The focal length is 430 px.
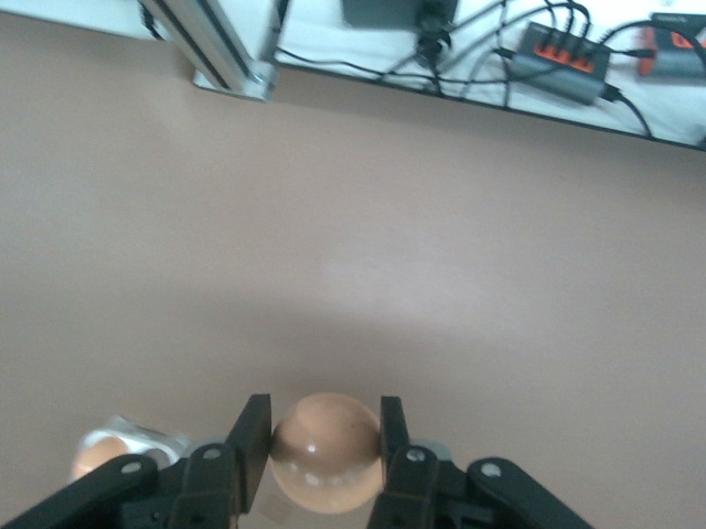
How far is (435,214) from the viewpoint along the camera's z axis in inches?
17.47

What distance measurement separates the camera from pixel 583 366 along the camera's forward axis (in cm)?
42.1

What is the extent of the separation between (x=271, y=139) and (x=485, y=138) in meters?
0.228

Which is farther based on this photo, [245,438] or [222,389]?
[222,389]

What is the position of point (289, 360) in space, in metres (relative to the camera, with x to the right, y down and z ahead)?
(-0.069, 0.098, 0.443)

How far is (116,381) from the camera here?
17.87 inches

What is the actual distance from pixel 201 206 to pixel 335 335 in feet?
0.662

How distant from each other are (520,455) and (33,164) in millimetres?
612

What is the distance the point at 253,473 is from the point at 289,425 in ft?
0.077

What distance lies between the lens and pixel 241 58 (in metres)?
0.436

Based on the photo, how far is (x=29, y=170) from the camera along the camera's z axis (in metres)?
0.480

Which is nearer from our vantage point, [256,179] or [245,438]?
[245,438]

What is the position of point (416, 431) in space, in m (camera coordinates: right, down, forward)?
(0.061, 0.166, 0.428)

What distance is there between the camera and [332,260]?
0.448 m

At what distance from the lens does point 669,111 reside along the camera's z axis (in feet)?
1.422

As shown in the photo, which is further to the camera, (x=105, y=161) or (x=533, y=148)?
(x=105, y=161)

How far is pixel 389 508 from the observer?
9.0 centimetres
